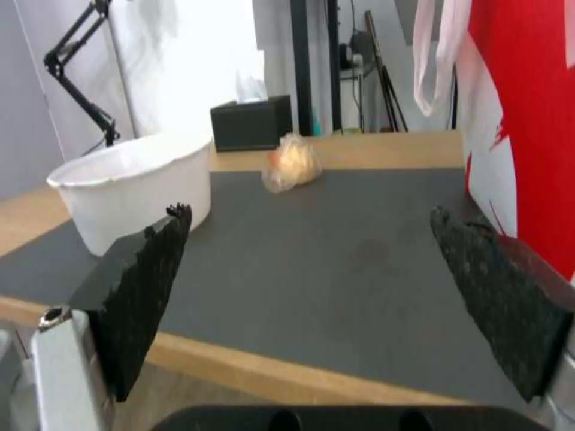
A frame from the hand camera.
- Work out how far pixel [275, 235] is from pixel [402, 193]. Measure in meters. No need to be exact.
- Roughly 0.21 m in a straight line.
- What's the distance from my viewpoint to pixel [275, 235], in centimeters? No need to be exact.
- The camera is 41 cm from pixel [275, 235].
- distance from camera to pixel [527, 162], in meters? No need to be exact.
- About 0.22 m.
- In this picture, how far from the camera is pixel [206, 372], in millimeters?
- 263 mm, roughly.
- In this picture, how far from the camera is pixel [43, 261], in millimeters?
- That's 428 mm.
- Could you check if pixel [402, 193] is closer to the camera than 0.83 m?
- yes
